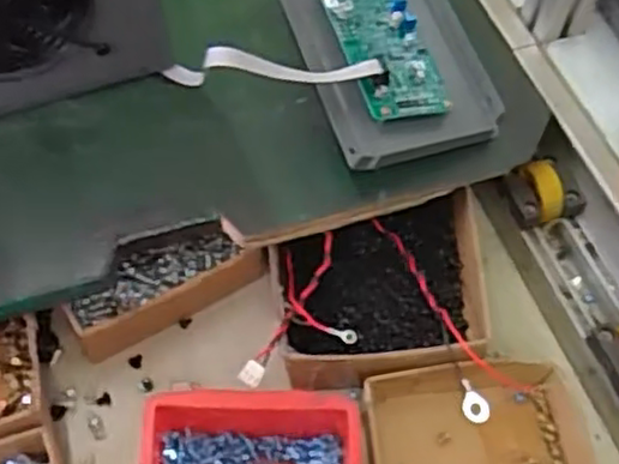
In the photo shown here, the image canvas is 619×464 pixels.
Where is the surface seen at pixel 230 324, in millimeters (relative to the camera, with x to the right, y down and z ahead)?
(-57, 68, 594)

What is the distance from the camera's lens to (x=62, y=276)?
52.0 centimetres

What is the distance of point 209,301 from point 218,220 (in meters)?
0.080

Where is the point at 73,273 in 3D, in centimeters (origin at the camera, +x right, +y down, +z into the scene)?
(-15.0, 2.7, 52.3)

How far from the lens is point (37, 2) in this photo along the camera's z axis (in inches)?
20.73

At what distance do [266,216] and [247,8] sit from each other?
232 millimetres

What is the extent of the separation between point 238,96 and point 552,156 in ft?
0.798

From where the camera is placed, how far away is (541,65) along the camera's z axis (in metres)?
0.665

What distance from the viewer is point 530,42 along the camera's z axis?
0.670 m

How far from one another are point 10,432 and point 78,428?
0.063 metres

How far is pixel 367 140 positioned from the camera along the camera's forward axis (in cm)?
57.6

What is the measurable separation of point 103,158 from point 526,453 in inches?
14.04

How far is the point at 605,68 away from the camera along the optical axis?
66.4cm

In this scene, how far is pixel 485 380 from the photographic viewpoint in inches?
22.19

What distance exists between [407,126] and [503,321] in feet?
0.546

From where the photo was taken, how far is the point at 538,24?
661mm

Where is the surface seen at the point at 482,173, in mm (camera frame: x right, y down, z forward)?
(126, -42, 589)

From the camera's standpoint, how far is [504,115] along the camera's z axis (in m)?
0.611
